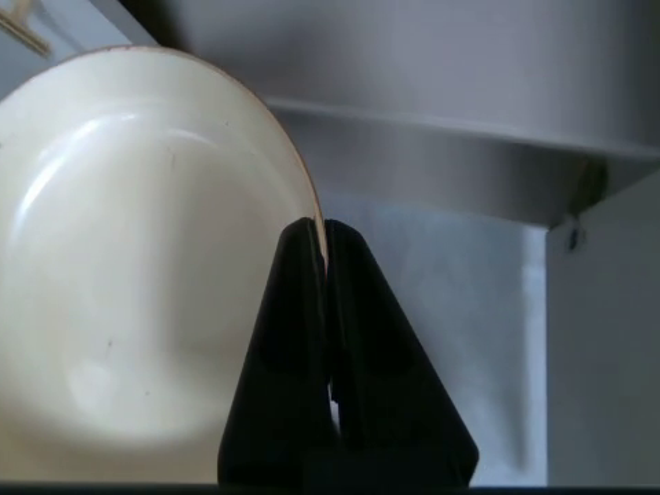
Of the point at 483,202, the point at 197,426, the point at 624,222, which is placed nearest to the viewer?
the point at 197,426

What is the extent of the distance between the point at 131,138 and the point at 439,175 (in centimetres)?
53.2

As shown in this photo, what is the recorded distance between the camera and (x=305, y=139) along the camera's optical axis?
68.9 centimetres

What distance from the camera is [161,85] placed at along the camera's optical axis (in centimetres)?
15.3

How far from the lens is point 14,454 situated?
143mm

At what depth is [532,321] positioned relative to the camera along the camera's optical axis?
720 millimetres

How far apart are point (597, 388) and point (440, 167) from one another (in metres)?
0.35

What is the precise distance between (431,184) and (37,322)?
55.7cm

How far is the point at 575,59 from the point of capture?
35.4 centimetres

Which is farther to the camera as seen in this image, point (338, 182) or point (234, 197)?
point (338, 182)

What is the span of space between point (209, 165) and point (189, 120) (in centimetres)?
1.8

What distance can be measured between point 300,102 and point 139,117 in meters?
0.25

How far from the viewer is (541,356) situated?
713 mm

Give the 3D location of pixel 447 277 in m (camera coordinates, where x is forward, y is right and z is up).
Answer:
(0.755, 0.189, -0.048)

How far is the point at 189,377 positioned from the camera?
0.15 meters

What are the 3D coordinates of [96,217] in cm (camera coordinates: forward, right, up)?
(16.8, -9.2, 1.2)

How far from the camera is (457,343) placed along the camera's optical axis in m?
0.74

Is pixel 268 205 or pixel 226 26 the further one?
pixel 226 26

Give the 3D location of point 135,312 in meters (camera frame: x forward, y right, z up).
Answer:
(0.163, -0.073, -0.025)

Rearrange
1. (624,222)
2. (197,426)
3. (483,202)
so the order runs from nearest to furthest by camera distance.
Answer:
(197,426), (624,222), (483,202)

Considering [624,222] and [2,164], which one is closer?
[2,164]

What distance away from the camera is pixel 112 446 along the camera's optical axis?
0.15 m

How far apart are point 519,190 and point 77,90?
1.899 ft
